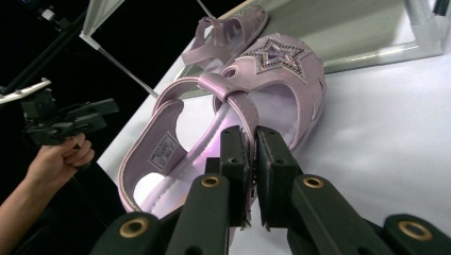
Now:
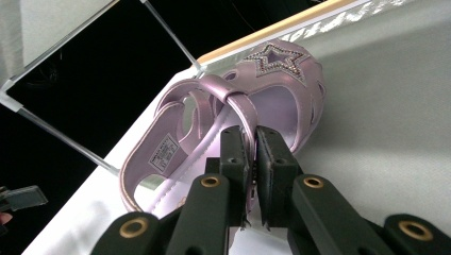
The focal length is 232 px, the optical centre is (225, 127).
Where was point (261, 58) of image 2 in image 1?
moved
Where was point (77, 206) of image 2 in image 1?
[131, 129]
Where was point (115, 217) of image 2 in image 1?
hidden
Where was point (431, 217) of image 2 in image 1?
[318, 50]
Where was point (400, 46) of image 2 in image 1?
out of view
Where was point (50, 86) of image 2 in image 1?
[93, 55]
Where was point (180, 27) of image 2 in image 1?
out of view
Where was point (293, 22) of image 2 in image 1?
out of view
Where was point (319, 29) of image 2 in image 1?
out of view
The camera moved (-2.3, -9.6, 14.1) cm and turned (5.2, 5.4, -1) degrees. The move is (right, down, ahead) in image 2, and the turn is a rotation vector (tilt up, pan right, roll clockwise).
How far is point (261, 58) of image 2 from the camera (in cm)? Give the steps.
Same point in image 1: it moved, so can't triangulate
Depth by eye ≈ 15.0 cm
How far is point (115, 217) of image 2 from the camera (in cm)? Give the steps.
Same point in image 1: hidden, so can't triangulate
Depth by eye ≈ 30.6 cm
